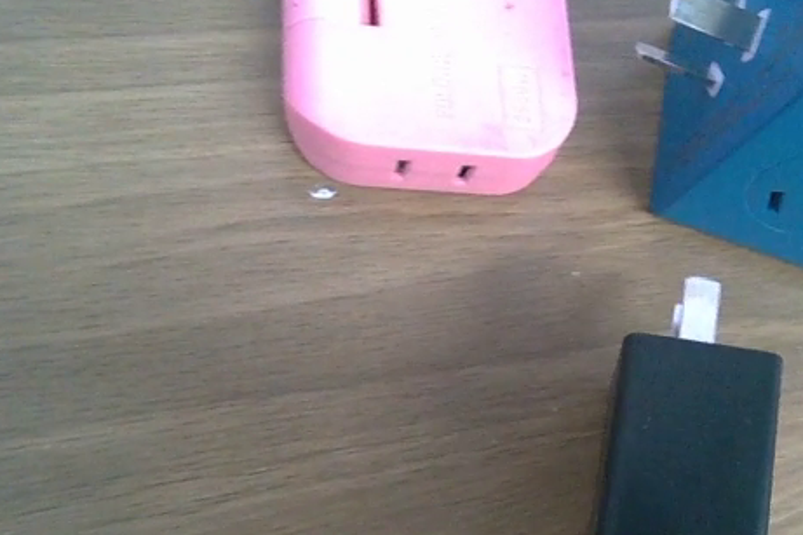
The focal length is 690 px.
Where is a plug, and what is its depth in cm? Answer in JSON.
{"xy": [688, 452], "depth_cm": 11.2}
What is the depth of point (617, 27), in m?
0.16
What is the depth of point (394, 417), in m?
0.13
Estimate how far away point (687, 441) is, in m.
0.11
